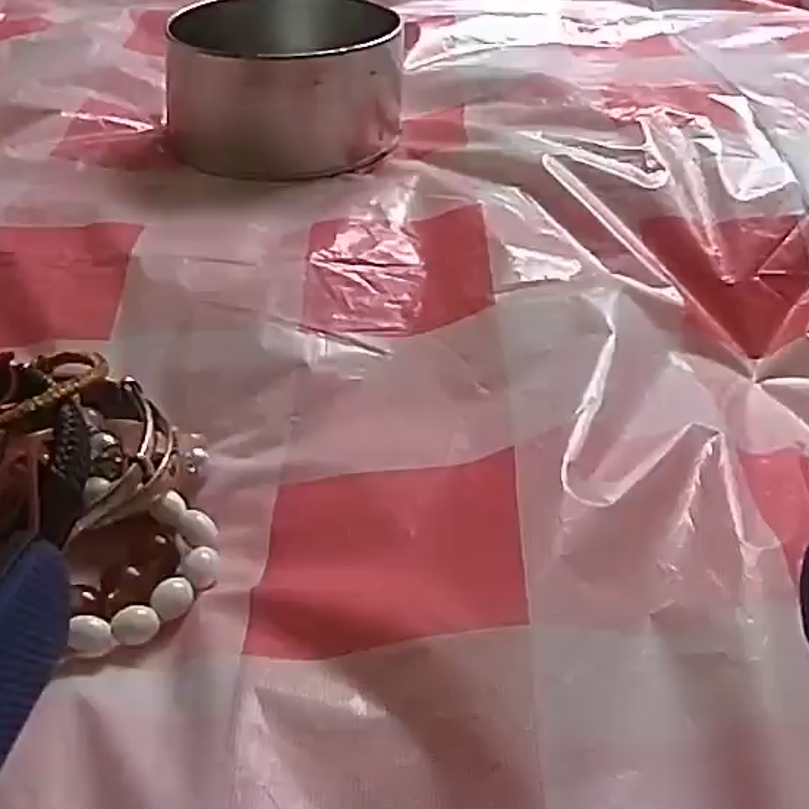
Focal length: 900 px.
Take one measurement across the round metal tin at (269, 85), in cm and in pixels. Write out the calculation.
Real size ≈ 9.4 cm
Endpoints: (164, 85), (403, 85)
Apparent size = 403 − 164 = 239 px
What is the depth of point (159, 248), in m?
0.28
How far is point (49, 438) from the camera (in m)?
0.18
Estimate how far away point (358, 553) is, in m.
0.18
